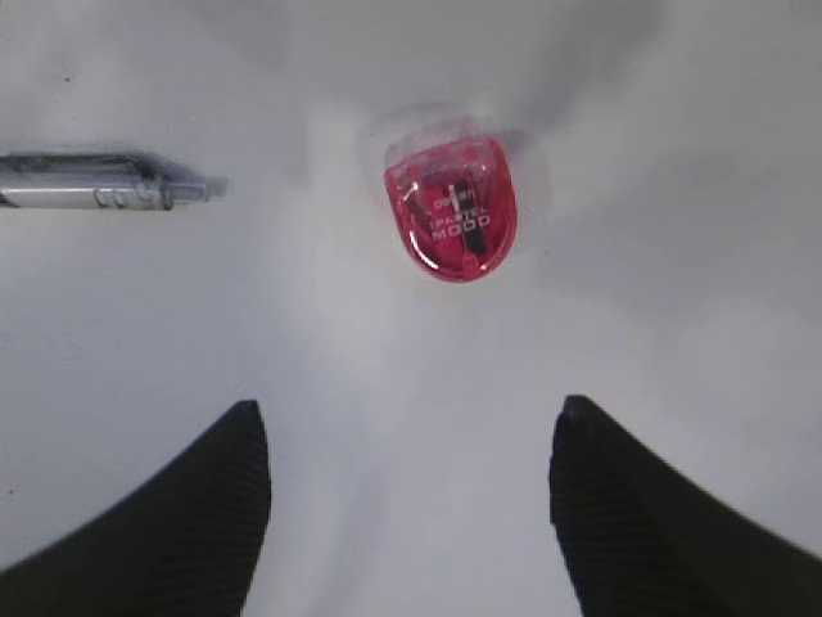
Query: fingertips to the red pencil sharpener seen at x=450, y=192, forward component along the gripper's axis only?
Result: 0.078 metres
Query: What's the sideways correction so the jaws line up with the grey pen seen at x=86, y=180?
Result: Left 0.090 metres
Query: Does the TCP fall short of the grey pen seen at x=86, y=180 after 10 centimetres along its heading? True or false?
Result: False
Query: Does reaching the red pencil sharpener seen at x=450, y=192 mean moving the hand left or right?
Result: Right
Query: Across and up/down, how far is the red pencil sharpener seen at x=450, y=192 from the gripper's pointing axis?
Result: Right 0.014 metres; up 0.022 metres
